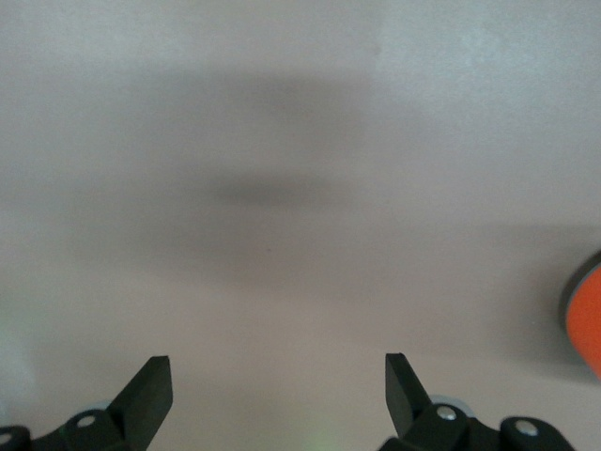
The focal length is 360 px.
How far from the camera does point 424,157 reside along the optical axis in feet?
1.26

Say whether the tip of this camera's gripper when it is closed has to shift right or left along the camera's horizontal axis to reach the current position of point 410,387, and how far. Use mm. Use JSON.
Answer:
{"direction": "right", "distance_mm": 46}

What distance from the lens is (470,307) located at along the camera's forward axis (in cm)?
44.2

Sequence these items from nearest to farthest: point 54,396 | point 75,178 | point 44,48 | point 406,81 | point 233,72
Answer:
1. point 406,81
2. point 233,72
3. point 44,48
4. point 75,178
5. point 54,396

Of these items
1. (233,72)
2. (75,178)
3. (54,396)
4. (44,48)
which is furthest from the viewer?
(54,396)

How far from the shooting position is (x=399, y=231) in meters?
0.42

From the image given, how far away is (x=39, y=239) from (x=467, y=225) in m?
0.58

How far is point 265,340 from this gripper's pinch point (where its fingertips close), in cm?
37.5

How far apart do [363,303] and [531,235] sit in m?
0.21

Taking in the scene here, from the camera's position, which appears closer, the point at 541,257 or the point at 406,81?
the point at 406,81

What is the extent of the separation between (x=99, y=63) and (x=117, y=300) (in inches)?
12.98

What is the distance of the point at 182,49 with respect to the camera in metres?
0.39

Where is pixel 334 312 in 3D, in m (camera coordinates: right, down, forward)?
(0.042, 0.113, 0.482)

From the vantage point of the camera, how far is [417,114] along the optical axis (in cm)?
37.0

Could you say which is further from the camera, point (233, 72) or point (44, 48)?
point (44, 48)

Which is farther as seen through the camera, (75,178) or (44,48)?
(75,178)

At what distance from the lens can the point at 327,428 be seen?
1.865ft

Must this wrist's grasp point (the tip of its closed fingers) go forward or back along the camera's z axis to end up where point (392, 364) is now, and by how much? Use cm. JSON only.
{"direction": "back", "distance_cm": 2.5}

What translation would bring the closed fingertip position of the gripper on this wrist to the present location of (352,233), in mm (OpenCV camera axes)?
(70, -52, 270)

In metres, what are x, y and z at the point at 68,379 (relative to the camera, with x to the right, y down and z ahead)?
(-0.418, 0.271, 0.641)

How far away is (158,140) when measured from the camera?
17.09 inches

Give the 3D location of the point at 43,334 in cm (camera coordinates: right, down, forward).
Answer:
(-43.8, 18.2, 60.8)

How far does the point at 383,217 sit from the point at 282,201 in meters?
0.12

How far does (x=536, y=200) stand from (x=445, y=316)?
0.17 m

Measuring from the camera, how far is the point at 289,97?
38.7cm

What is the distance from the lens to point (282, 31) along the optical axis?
364 mm

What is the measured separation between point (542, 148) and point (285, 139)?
0.26m
